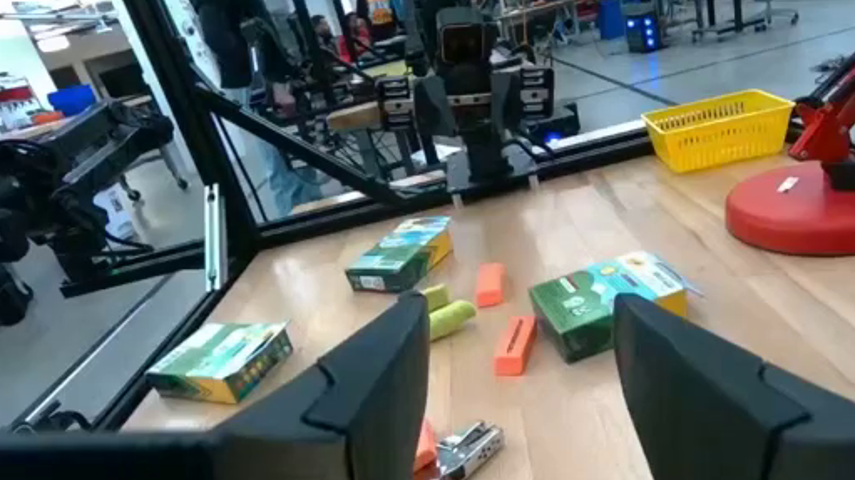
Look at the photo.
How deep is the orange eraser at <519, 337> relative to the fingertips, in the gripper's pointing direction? ~0.25 m
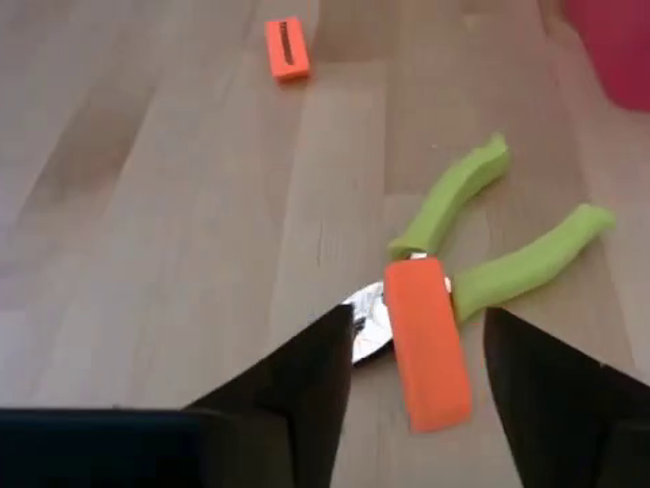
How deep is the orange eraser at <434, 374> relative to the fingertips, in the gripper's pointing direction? ~0.03 m
